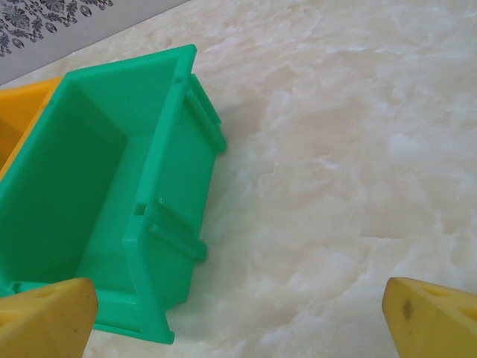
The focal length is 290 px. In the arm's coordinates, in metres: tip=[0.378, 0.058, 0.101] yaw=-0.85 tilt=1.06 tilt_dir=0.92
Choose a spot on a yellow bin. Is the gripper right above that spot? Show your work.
Yellow bin: at (22, 104)
Spot straight below the gripper: (295, 326)
Gap right in the picture ≈ -0.214 m
Gap up in the picture ≈ 0.184 m
Picture right, in the arm's axes = (cos(yaw), sin(yaw)) = (cos(-0.85), sin(-0.85)) = (0.660, -0.751)
Picture up, in the arm's axes = (-sin(yaw), cos(yaw)) = (0.751, 0.660)
Move = gap right × picture right + gap up × picture up = -0.214 × (0.660, -0.751) + 0.184 × (0.751, 0.660) = (-0.003, 0.282) m
Target = tip + move = (0.378, 0.058) + (-0.003, 0.282) = (0.375, 0.340) m
Length of the move = √((-0.003)² + 0.282²) = 0.282 m
Lined up (within 0.02 m)? 0.282 ≥ 0.02, so no
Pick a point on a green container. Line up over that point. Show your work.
Green container: at (105, 186)
Spot straight below the gripper: (295, 326)
Gap right in the picture ≈ -0.153 m
Gap up in the picture ≈ 0.118 m
Picture right, in the arm's axes = (cos(yaw), sin(yaw)) = (cos(-0.85), sin(-0.85)) = (0.660, -0.751)
Picture up, in the arm's axes = (-sin(yaw), cos(yaw)) = (0.751, 0.660)
Move = gap right × picture right + gap up × picture up = -0.153 × (0.660, -0.751) + 0.118 × (0.751, 0.660) = (-0.012, 0.193) m
Target = tip + move = (0.378, 0.058) + (-0.012, 0.193) = (0.366, 0.251) m
Length of the move = √((-0.012)² + 0.193²) = 0.193 m
Already lined up (within 0.02 m)? 0.193 ≥ 0.02, so no
